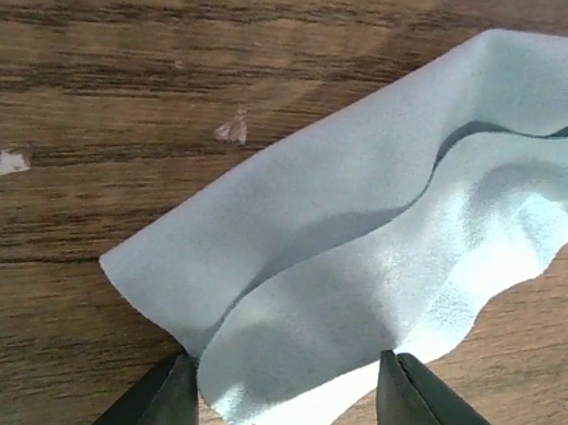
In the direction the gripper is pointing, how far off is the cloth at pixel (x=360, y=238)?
0.8 centimeters.
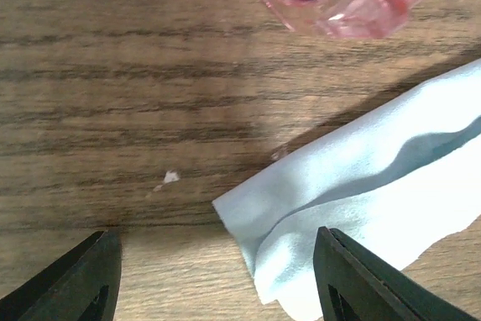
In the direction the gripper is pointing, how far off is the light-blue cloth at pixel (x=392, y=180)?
1.7 centimeters.
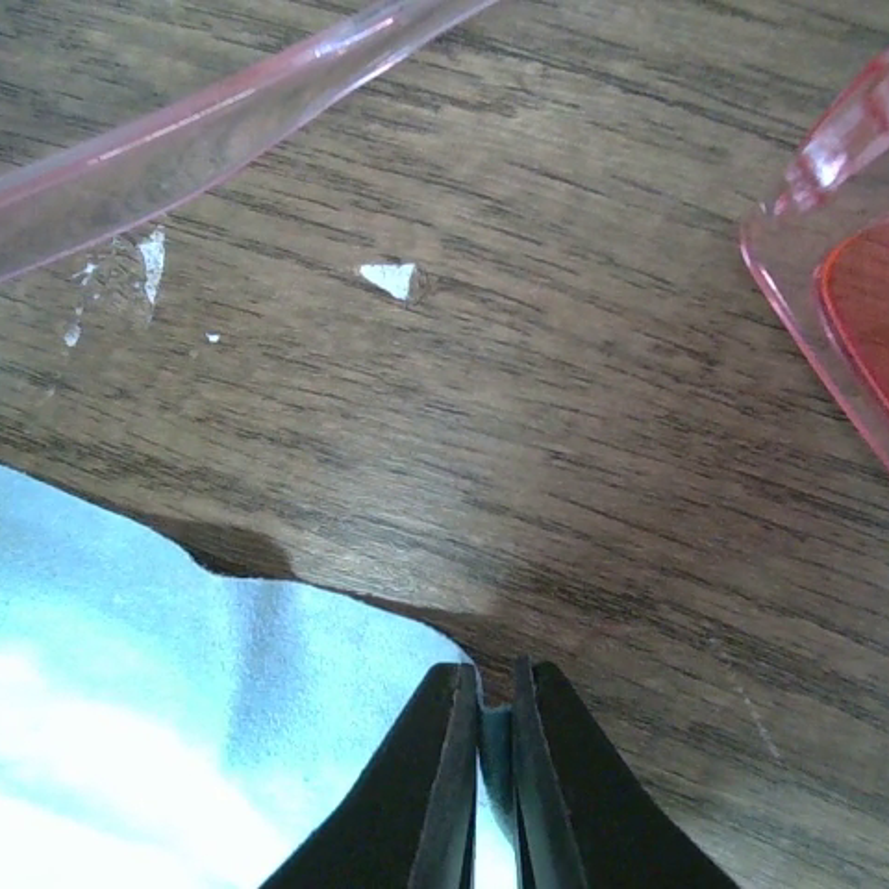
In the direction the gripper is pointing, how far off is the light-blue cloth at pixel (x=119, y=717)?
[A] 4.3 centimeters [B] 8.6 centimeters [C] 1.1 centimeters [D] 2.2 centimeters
C
